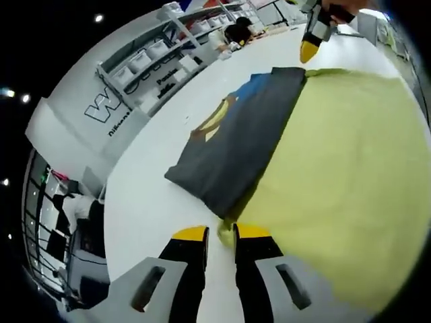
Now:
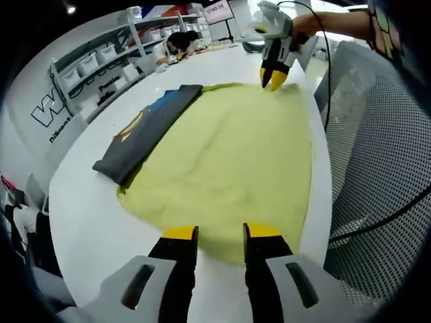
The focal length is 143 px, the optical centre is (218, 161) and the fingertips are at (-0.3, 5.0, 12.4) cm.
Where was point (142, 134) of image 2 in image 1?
[241, 131]
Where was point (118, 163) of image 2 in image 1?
[210, 177]
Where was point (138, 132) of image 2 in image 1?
[232, 128]
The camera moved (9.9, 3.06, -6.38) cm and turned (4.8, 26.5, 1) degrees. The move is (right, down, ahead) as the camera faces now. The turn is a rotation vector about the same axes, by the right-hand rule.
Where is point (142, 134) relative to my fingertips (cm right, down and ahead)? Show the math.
In image 1: (241, 131)
Lens distortion: too large to triangulate
Depth ≈ 27.2 cm
Right of the camera ≈ -16.4 cm
Down from the camera ≈ -5.9 cm
Offset = (right, down, depth) − fingertips = (-16.4, -5.9, 27.2) − (-0.3, 5.0, 12.4) = (-16.1, -10.9, 14.8) cm
Between the fingers? no
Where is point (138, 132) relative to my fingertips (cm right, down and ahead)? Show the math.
In image 1: (232, 128)
Lens distortion: too large to triangulate
Depth ≈ 28.5 cm
Right of the camera ≈ -18.4 cm
Down from the camera ≈ -6.7 cm
Offset = (right, down, depth) − fingertips = (-18.4, -6.7, 28.5) − (-0.3, 5.0, 12.4) = (-18.1, -11.7, 16.1) cm
Between the fingers? no
